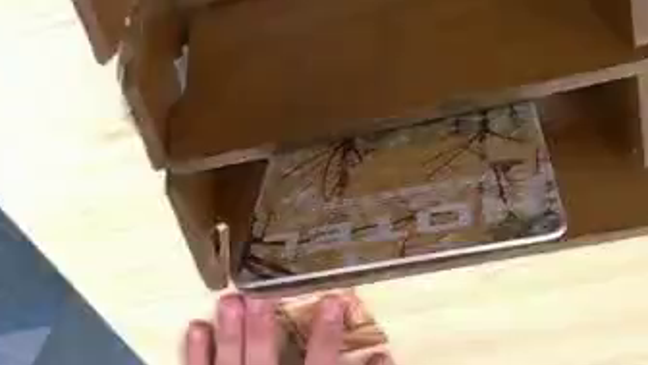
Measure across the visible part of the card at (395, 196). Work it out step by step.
Actual span ≈ 5.5 cm
Endpoints: (251, 223), (552, 168)
Span in pixels = √((552 - 251)² + (223 - 168)²) = 306 px
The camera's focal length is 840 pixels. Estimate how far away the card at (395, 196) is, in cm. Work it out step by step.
Distance from the camera = focal length × actual span / span in pixels = 840 × 5.5 / 306 = 15.1 cm
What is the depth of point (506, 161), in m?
0.152
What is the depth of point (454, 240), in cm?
13.6
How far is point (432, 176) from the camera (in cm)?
15.5
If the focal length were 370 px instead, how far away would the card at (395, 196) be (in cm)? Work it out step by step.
Distance from the camera = focal length × actual span / span in pixels = 370 × 5.5 / 306 = 6.7 cm
